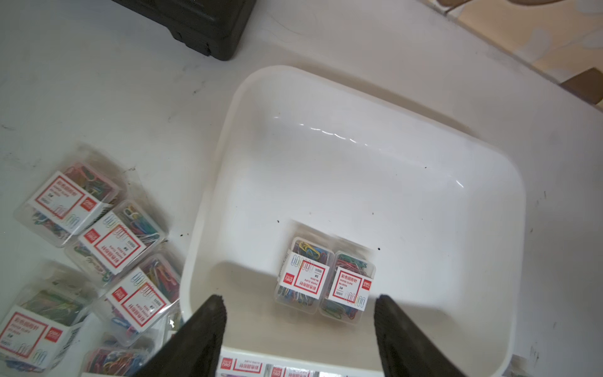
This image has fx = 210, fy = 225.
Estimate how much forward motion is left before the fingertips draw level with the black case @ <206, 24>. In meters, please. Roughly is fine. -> 0.19 m
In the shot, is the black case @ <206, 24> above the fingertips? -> yes
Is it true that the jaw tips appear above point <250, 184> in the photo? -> no
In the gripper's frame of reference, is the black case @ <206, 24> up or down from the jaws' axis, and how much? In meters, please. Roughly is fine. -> up 0.13 m
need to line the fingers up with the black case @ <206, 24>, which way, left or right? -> left
